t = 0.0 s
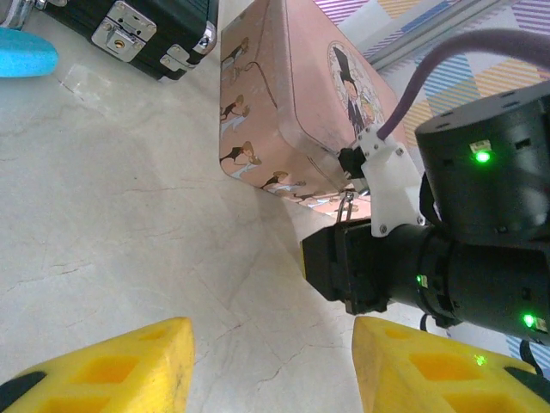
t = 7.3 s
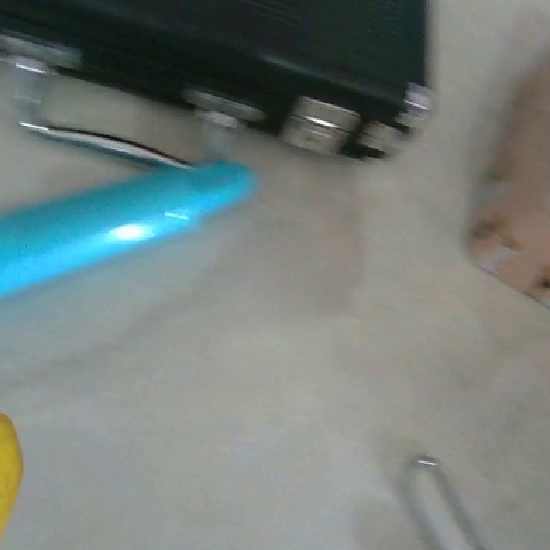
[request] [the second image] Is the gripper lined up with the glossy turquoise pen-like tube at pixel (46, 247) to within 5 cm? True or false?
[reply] False.
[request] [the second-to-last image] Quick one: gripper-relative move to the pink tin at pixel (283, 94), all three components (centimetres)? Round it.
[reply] 1 cm to the right, then 4 cm up, then 20 cm forward.
